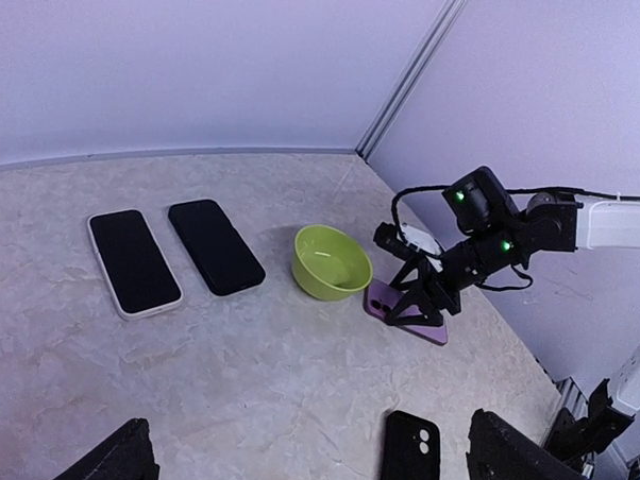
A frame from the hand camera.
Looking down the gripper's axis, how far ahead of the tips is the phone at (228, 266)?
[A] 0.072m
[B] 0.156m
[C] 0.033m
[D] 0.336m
D
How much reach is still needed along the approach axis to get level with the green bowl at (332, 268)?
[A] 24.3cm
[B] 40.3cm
B
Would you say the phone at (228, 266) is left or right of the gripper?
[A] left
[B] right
A
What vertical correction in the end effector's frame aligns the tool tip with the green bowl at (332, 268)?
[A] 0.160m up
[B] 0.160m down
B
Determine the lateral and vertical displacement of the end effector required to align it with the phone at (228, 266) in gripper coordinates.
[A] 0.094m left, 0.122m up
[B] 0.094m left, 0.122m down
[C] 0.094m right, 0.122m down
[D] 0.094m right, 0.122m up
B
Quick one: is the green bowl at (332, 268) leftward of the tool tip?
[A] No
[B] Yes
A
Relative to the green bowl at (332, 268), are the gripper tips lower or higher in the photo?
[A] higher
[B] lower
B
